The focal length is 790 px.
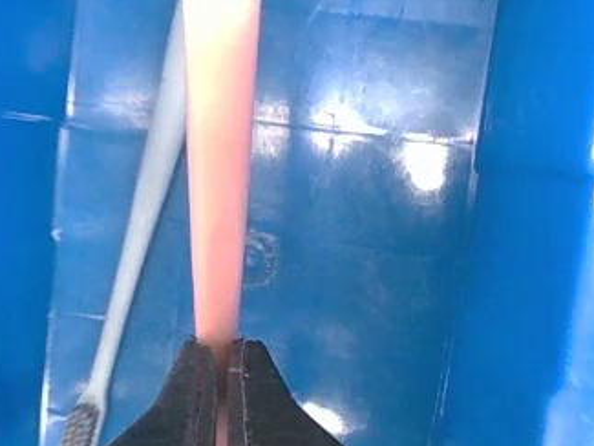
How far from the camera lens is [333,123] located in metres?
0.239

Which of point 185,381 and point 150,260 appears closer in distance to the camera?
point 185,381

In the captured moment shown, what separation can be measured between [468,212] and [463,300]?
2.6cm

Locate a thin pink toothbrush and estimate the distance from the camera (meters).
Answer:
[220,83], 0.132 meters

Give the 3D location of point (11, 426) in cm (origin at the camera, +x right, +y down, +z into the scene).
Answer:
(-8.7, 6.2, 23.2)

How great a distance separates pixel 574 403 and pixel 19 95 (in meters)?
0.158

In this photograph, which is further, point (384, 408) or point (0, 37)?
point (384, 408)

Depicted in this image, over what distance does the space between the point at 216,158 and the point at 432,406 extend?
0.139 m

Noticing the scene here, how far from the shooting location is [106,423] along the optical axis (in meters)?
0.251

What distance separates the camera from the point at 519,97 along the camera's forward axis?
0.189 m

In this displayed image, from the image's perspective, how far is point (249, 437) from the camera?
94 mm

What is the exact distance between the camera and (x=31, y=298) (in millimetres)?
235

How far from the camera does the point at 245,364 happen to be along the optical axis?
12.5cm

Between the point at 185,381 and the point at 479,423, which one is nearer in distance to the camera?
the point at 185,381

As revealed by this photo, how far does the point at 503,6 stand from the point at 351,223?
0.074 metres

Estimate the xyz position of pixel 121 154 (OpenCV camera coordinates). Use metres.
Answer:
(-0.055, -0.021, 0.245)

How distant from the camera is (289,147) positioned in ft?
0.789

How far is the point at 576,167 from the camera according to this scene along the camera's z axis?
13.7 cm
